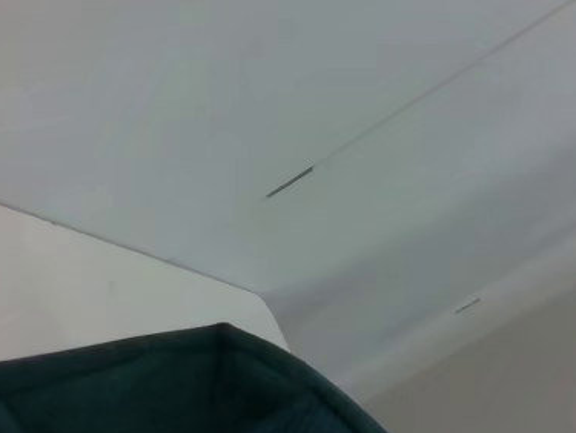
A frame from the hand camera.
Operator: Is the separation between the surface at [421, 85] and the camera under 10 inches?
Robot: no
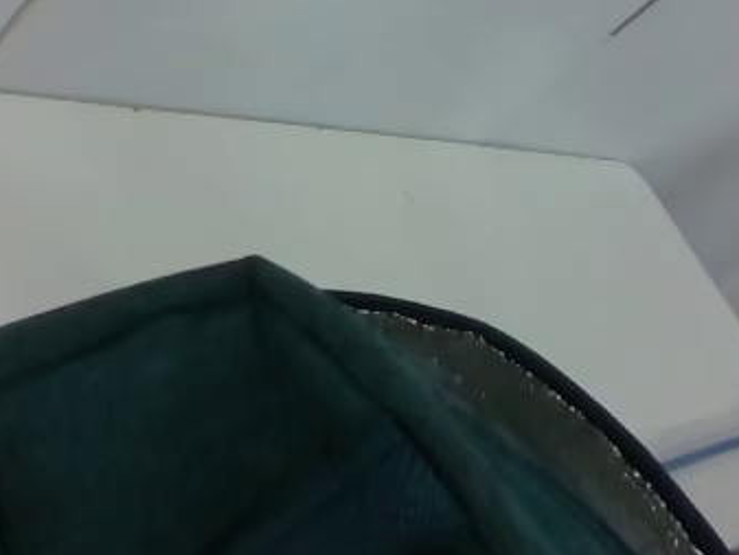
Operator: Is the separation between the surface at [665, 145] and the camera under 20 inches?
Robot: no
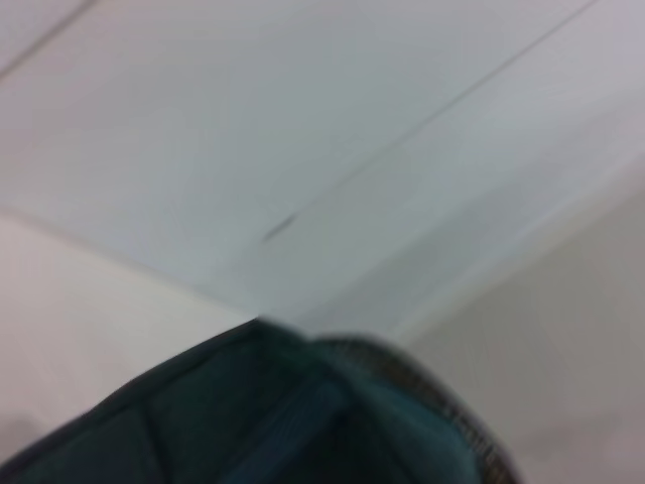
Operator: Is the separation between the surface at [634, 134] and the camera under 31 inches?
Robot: no
